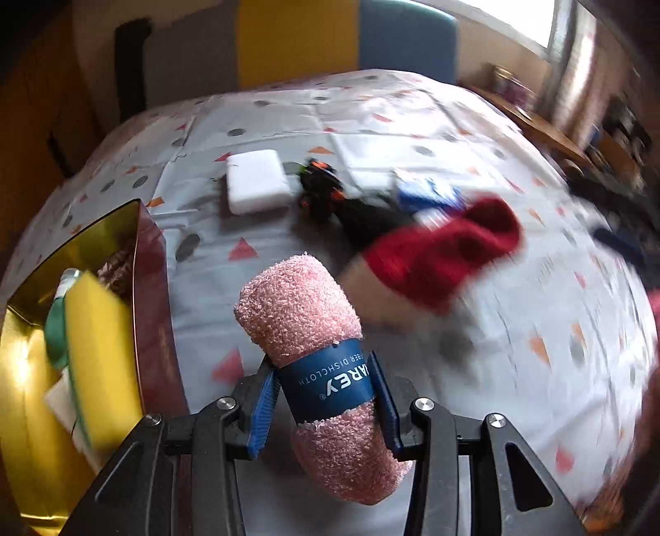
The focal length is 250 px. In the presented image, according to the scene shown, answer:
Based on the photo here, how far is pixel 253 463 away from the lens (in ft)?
0.40

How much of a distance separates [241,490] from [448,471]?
0.13 m

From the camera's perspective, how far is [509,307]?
7.28 inches

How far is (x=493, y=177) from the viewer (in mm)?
295

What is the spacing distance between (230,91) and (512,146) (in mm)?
816

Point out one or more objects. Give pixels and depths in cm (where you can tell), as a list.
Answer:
- patterned bedsheet [412,123]: 36.9 cm
- yellow sponge [98,351]
- rolled pink dishcloth [305,305]: 11.0 cm
- open gold box [24,371]
- red sock [446,251]: 13.8 cm

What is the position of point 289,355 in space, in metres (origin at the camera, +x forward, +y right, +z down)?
(0.100, -0.014, 0.028)

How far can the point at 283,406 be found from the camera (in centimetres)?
14.1

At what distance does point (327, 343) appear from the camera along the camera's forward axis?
0.10 metres

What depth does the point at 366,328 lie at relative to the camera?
0.569ft

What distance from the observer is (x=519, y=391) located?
0.14 m

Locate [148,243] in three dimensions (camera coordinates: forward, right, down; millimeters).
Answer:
(162, -138, -35)

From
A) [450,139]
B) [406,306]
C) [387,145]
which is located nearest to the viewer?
[406,306]

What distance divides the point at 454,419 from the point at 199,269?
0.662 ft

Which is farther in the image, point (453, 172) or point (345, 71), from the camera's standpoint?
point (345, 71)

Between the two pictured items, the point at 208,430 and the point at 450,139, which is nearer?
the point at 208,430

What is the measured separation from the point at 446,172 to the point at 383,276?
0.23 m

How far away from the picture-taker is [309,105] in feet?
1.36
